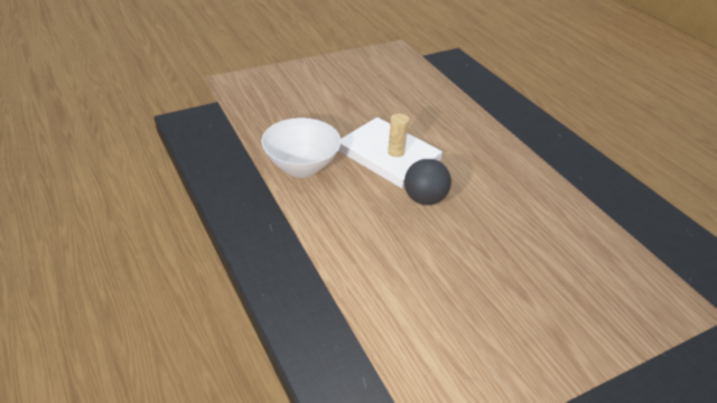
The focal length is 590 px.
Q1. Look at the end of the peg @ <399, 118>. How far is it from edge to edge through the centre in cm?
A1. approx. 2.3 cm

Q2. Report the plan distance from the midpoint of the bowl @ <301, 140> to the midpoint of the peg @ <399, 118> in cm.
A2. approx. 12.4 cm

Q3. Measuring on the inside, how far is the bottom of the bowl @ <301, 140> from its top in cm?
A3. approx. 4.0 cm

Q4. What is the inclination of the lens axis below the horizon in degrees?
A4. approx. 41 degrees

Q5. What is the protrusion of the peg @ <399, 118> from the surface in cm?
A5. approx. 5.2 cm

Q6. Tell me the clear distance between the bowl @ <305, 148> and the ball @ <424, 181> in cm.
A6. approx. 8.8 cm

